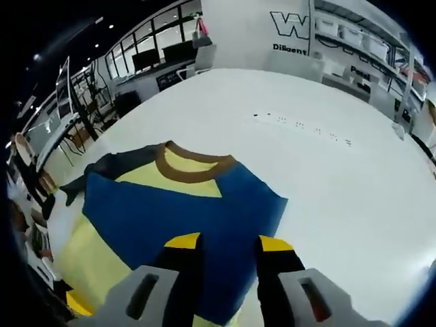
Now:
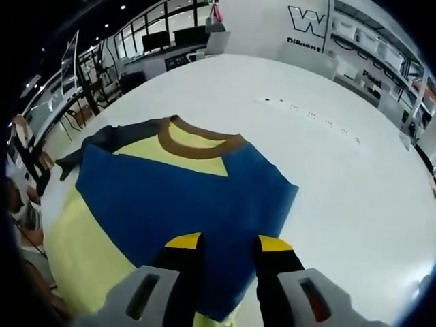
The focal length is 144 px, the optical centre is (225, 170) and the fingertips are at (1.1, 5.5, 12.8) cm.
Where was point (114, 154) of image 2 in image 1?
[116, 182]
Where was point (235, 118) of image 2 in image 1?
[225, 138]
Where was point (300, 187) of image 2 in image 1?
[290, 198]
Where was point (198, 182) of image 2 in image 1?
[194, 204]
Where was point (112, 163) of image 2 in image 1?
[115, 190]
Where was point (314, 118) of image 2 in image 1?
[302, 127]
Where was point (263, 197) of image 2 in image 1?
[255, 213]
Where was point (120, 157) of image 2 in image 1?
[122, 184]
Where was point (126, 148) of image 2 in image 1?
[127, 176]
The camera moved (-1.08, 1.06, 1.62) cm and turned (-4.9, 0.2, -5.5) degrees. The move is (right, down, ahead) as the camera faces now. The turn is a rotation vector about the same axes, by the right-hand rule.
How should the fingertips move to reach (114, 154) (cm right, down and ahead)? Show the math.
Same point in image 1: (116, 182)
Lens distortion: too large to triangulate
Depth ≈ 17.9 cm
Right of the camera ≈ -18.0 cm
Down from the camera ≈ -2.5 cm
Offset = (right, down, depth) - fingertips = (-18.0, -2.5, 17.9) - (1.1, 5.5, 12.8) = (-19.1, -8.0, 5.1) cm
Between the fingers? no
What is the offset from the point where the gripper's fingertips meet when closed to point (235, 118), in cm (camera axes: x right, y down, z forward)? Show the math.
Same point in image 1: (225, 138)
Lens distortion: small
Corrected for the turn = (225, 138) rotated by (4.9, -0.2, 5.5) degrees = (228, 125)
Shift in x = 228 - 235 = -7 px, too small to triangulate
Depth ≈ 23.6 cm
Right of the camera ≈ 1.6 cm
Down from the camera ≈ -9.0 cm
Offset = (right, down, depth) - fingertips = (1.6, -9.0, 23.6) - (1.1, 5.5, 12.8) = (0.5, -14.5, 10.8) cm
Between the fingers? no
